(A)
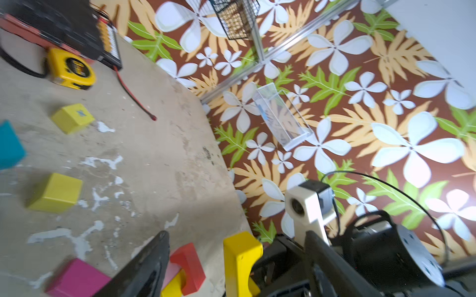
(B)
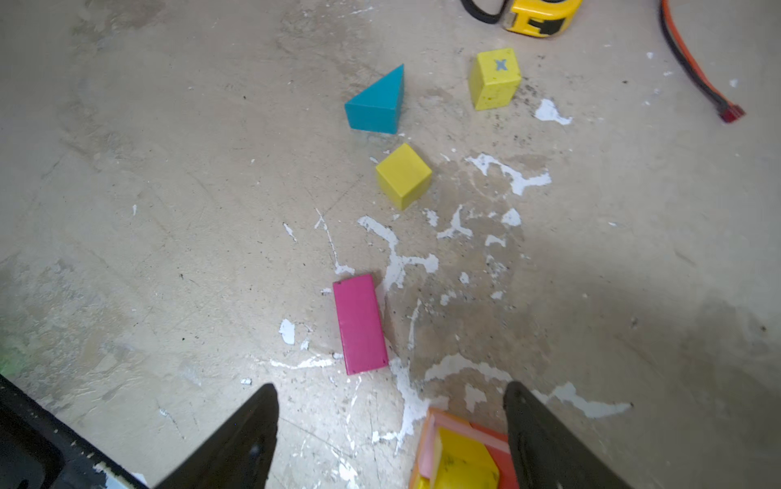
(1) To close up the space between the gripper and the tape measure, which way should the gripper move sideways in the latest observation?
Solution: right
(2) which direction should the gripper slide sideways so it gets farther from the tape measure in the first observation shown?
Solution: right
